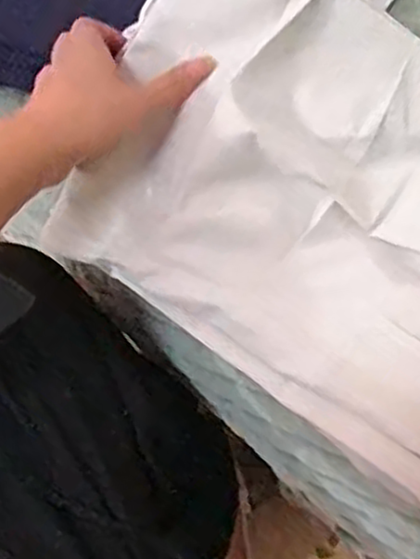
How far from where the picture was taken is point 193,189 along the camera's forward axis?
1.561ft

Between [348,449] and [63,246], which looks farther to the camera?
[63,246]

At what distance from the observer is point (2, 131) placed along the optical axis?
39.9cm

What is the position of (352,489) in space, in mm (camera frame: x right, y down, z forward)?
(99, 146, 497)

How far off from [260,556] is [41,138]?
1.976 feet

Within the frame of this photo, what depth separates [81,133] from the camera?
17.05 inches

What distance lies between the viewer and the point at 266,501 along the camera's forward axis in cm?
85.6

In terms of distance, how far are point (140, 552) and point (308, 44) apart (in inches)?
13.97

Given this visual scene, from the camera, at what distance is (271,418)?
0.514 m

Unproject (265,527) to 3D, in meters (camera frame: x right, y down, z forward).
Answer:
(0.066, 0.291, 0.848)

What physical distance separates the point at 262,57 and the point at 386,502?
299 mm

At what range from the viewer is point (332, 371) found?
441 millimetres

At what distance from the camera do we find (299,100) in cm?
47.5

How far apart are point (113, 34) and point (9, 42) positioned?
0.152 m

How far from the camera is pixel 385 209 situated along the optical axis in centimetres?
47.3

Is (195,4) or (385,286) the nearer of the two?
(385,286)

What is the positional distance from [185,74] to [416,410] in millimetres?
257

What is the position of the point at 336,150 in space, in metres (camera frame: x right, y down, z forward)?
(0.082, -0.083, 0.477)

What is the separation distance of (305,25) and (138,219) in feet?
0.534

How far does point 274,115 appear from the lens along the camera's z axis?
47.4 centimetres
